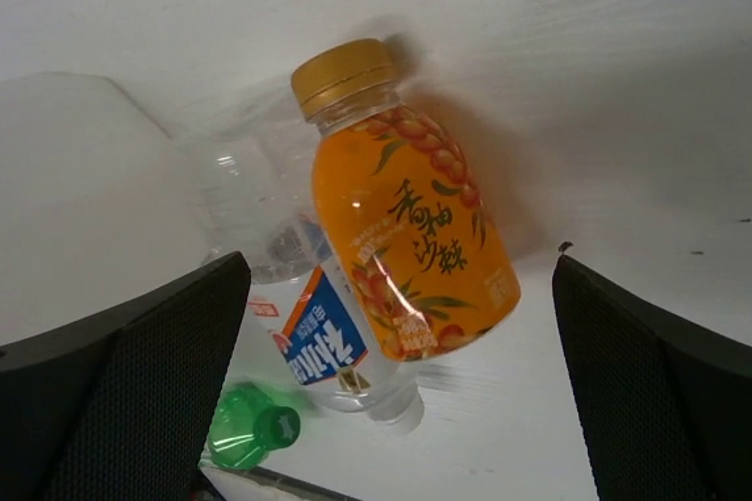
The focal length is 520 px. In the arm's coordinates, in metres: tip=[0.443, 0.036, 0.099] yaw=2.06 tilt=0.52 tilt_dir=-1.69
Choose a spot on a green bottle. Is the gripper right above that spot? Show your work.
Green bottle: pixel (253, 425)
Where the gripper would land: (455, 188)
Offset right in the picture ≈ -0.160 m
Offset up in the picture ≈ -0.271 m
Picture right, in the arm's axes = (cos(yaw), sin(yaw)) = (cos(2.06), sin(2.06)) = (-0.470, 0.883)
Picture up, in the arm's axes = (-sin(yaw), cos(yaw)) = (-0.883, -0.470)
Move = offset right × picture right + offset up × picture up = -0.160 × (-0.470, 0.883) + (-0.271) × (-0.883, -0.470) = (0.314, -0.014) m
Goal = tip + move = (0.443, 0.036) + (0.314, -0.014) = (0.757, 0.022) m
Distance to move = √(0.314² + (-0.014)²) = 0.314 m
Lined up (within 0.02 m)? 0.314 ≥ 0.02, so no
